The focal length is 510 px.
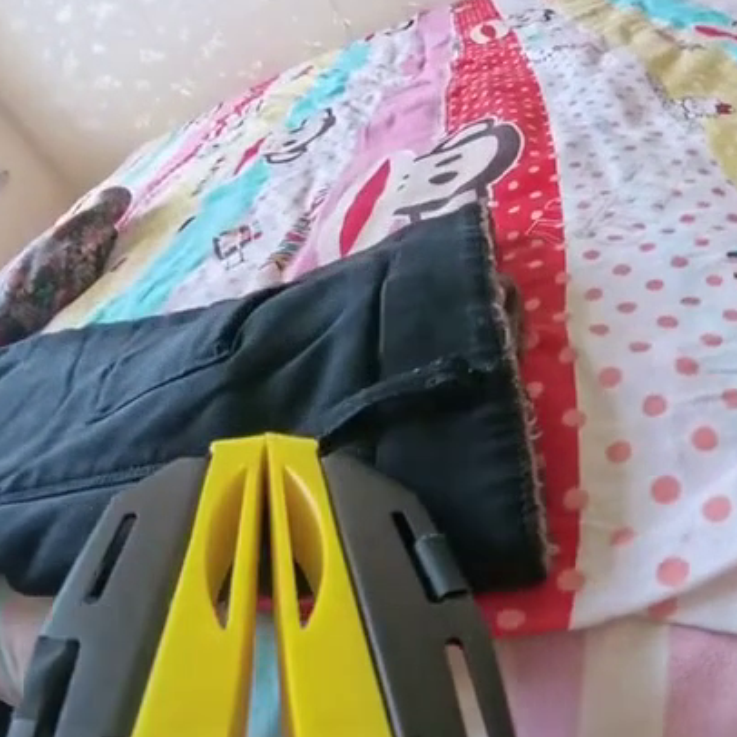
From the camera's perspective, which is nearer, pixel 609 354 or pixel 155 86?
pixel 609 354

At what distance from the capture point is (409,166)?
1.749ft

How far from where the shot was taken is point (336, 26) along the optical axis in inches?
65.02

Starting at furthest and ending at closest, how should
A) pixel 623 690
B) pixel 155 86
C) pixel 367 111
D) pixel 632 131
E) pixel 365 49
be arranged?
pixel 155 86 → pixel 365 49 → pixel 367 111 → pixel 632 131 → pixel 623 690

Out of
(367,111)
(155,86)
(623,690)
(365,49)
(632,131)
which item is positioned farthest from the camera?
(155,86)

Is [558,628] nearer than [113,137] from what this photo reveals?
Yes

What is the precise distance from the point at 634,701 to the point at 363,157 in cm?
63.3

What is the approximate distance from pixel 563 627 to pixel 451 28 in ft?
4.978

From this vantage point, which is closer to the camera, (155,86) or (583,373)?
(583,373)

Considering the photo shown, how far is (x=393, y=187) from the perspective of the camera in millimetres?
509

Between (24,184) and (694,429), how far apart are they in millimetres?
2638

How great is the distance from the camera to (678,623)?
12.7cm

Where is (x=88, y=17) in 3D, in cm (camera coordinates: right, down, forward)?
(-102.3, -150.1, 163.2)

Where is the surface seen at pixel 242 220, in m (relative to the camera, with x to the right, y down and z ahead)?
(-0.155, -0.194, 0.634)

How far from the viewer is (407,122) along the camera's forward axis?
664 mm

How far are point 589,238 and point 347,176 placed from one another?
1.201ft

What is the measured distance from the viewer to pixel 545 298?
0.867 ft

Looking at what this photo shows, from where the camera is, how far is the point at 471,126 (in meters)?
0.553

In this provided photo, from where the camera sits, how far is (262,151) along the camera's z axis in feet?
2.766

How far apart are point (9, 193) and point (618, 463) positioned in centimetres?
256.8

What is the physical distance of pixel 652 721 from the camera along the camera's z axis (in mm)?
113

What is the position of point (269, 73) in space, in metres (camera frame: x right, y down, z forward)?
(-0.324, -1.150, 1.803)

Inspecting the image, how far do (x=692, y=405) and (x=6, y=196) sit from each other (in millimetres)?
2562
